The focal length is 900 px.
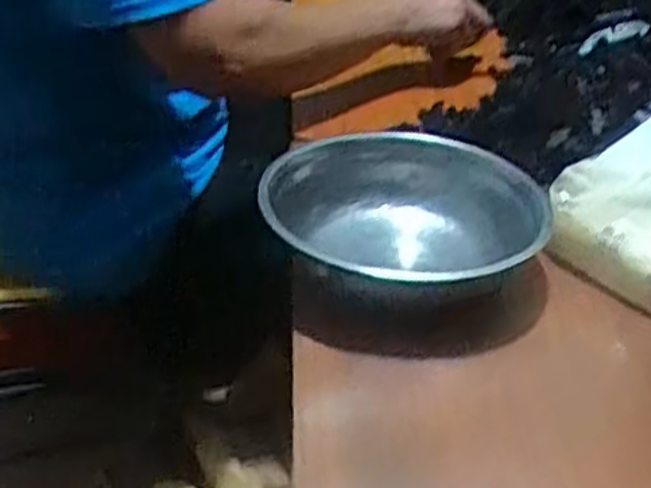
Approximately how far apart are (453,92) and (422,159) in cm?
29.3

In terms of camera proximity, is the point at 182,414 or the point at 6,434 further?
the point at 182,414

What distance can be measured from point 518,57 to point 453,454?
2.614 feet

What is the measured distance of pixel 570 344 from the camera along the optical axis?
2.020 ft

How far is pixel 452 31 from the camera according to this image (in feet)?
3.582

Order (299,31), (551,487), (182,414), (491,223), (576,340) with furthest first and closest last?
(182,414) → (299,31) → (491,223) → (576,340) → (551,487)

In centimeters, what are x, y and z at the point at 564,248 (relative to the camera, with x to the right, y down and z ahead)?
(17.8, 0.4, 66.3)

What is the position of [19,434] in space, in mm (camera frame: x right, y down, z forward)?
(-365, 228, 1088)

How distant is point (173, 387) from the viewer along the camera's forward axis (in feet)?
4.935

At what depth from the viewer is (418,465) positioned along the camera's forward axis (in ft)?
1.666

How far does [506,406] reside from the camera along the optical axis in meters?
0.548

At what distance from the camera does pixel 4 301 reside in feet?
3.279

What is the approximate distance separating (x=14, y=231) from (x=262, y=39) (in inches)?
15.08

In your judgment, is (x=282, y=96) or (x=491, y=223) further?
(x=282, y=96)

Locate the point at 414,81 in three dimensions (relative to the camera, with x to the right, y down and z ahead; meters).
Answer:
(0.113, -0.206, 1.135)

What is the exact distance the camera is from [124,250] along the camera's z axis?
104.2cm

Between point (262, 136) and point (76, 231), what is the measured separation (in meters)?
0.243

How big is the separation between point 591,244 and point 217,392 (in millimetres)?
979

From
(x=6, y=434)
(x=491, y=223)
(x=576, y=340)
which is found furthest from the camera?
(x=6, y=434)

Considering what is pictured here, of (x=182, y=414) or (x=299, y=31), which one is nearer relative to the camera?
(x=299, y=31)

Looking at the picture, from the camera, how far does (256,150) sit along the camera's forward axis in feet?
3.660

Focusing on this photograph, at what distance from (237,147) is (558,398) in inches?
24.60

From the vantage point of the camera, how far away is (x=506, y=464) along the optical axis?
0.504 meters
